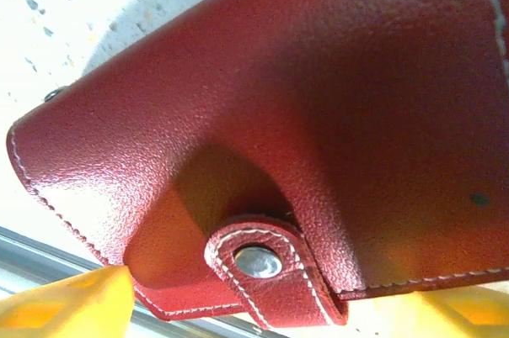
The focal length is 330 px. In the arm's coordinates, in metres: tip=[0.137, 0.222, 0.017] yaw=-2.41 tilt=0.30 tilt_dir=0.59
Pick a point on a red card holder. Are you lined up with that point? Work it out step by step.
Red card holder: at (272, 98)
Spot straight below the gripper: (252, 282)
Offset right in the picture ≈ 0.008 m
Offset up in the picture ≈ 0.055 m
Picture right, in the arm's axes = (cos(yaw), sin(yaw)) = (cos(-2.41), sin(-2.41)) = (-0.744, -0.668)
Picture up, in the arm's axes = (-sin(yaw), cos(yaw)) = (0.668, -0.744)
Move = offset right * picture right + offset up * picture up = 0.008 * (-0.744, -0.668) + 0.055 * (0.668, -0.744) = (0.031, -0.046) m
New position = tip + move = (0.137, 0.222) + (0.031, -0.046) = (0.168, 0.176) m
Distance to move = sqrt(0.031^2 + (-0.046)^2) = 0.055 m
Lined up (within 0.02 m)? 0.055 >= 0.02, so no
